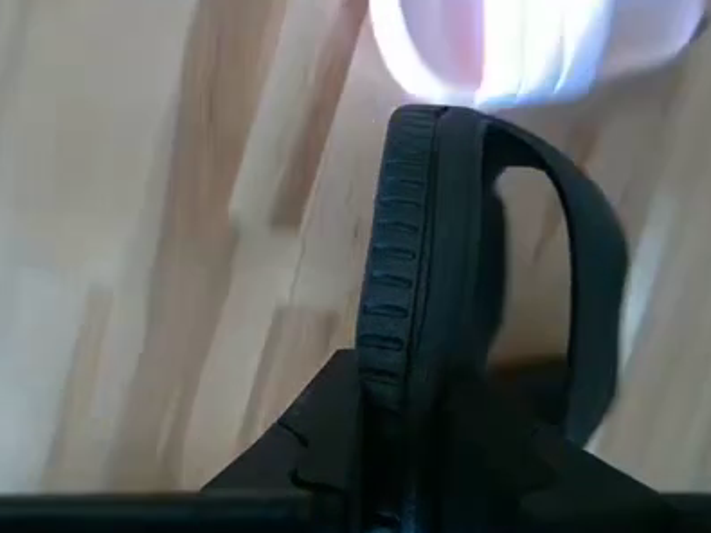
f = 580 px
The spot at pixel (92,243) is at a depth of 0.28 meters.
The scene depth at the spot at pixel (139,218) is 0.29 meters.
Of the spot at pixel (263,269) and the spot at pixel (33,211), the one in front from the camera's view is the spot at pixel (33,211).
Of the spot at pixel (247,375) and the spot at pixel (22,42), the one sitting further away is the spot at pixel (247,375).
The spot at pixel (661,254) sits 0.42 meters from the camera.
